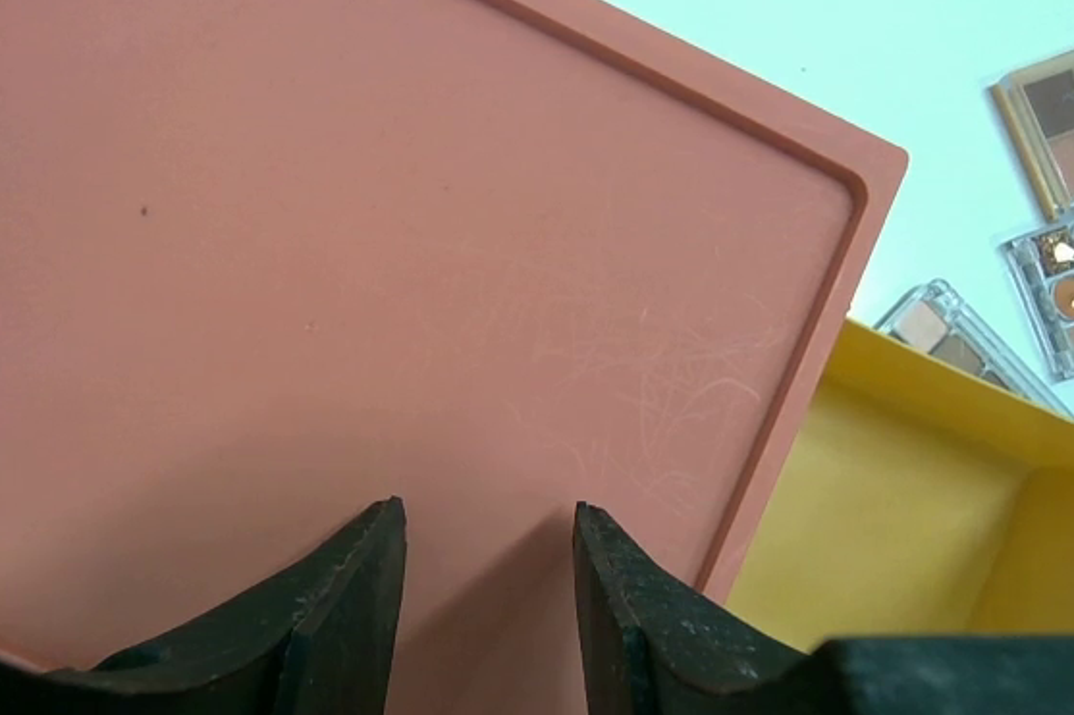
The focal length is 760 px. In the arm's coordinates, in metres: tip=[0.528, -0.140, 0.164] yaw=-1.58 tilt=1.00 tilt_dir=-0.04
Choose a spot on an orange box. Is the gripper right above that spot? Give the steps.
Orange box: at (380, 251)
Spot straight below the gripper: (487, 519)
Error right in the picture ≈ -0.023 m
Error up in the picture ≈ 0.055 m
Picture right, in the arm's axes = (cos(yaw), sin(yaw)) = (cos(-1.58), sin(-1.58)) = (-0.009, -1.000)
Picture up, in the arm's axes = (-sin(yaw), cos(yaw)) = (1.000, -0.009)
Move = error right * picture right + error up * picture up = -0.023 * (-0.009, -1.000) + 0.055 * (1.000, -0.009) = (0.055, 0.023) m
Target = tip + move = (0.528, -0.140) + (0.055, 0.023) = (0.583, -0.117) m
Distance to move = sqrt(0.055^2 + 0.023^2) = 0.060 m
Lined up (within 0.02 m)? 0.060 >= 0.02, so no
